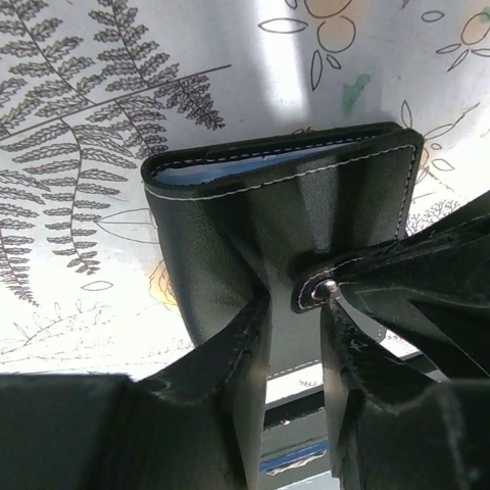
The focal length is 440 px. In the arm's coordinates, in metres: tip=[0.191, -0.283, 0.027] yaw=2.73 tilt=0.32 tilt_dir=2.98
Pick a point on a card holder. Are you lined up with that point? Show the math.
Card holder: at (270, 204)
Spot straight below the gripper: (293, 304)
Offset right in the image ~ -0.006 m
Offset up in the image ~ 0.046 m
Image right, in the arm's axes = (cos(yaw), sin(yaw)) = (cos(2.73), sin(2.73)) = (-0.916, 0.400)
Image up, in the arm's axes = (-sin(yaw), cos(yaw)) = (-0.400, -0.916)
Move = offset right * image right + offset up * image up = -0.006 * (-0.916, 0.400) + 0.046 * (-0.400, -0.916) = (-0.013, -0.045) m
New position = tip + move = (0.191, -0.283) + (-0.013, -0.045) = (0.178, -0.328) m
Distance to move = sqrt((-0.013)**2 + (-0.045)**2) = 0.047 m
Lined up (within 0.02 m)? 0.047 >= 0.02, so no
